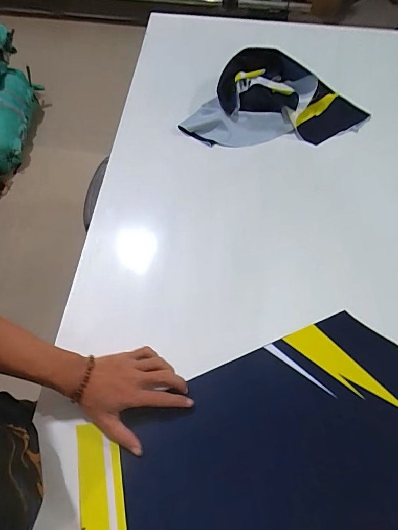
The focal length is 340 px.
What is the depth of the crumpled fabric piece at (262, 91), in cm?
67.5
